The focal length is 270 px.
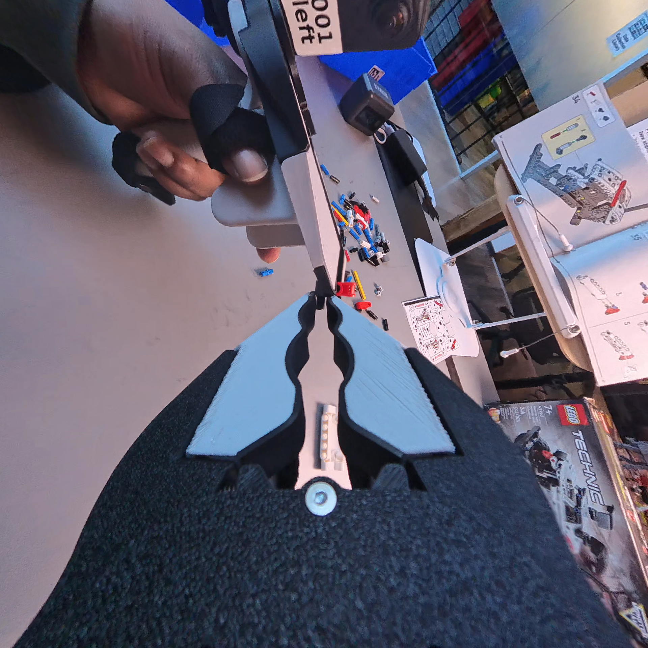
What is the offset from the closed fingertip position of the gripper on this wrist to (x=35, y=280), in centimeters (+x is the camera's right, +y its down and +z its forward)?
(-16.9, -1.1, 0.7)

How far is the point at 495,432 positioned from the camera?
0.225 feet

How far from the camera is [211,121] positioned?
12.5cm

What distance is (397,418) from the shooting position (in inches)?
2.83

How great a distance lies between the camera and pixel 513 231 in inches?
15.73

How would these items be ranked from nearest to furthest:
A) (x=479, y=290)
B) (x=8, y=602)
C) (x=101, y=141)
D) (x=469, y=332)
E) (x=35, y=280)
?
(x=8, y=602), (x=35, y=280), (x=101, y=141), (x=469, y=332), (x=479, y=290)

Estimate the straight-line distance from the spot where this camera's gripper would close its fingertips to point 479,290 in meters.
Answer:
3.166

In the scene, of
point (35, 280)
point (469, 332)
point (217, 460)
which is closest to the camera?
point (217, 460)

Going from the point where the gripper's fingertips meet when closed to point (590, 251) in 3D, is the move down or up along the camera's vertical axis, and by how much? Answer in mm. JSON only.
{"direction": "up", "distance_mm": 80}

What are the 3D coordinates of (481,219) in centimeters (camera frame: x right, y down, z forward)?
(134.9, -89.3, 232.5)

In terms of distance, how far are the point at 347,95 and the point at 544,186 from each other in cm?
33.7

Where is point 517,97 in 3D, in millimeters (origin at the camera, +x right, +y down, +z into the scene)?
(2507, -2931, 3522)

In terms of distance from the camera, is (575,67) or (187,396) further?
(575,67)

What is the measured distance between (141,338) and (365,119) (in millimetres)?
501

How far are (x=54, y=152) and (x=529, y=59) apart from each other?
16.019ft

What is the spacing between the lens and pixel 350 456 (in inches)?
2.98

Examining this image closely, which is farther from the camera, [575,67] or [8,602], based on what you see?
[575,67]

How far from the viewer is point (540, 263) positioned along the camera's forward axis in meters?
0.373

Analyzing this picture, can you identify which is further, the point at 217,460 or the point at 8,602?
the point at 8,602

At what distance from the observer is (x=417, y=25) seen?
0.154 m

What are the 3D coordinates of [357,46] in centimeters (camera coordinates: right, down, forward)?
(2.1, -17.1, 16.8)

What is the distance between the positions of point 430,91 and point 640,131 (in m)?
5.031

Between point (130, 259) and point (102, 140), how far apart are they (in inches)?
3.84

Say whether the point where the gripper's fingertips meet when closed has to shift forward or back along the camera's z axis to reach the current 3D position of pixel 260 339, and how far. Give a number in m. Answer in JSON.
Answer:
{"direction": "back", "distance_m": 0.052}

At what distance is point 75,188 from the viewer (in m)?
0.186

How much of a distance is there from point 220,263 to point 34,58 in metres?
0.142

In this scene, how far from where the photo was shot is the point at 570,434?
0.392m
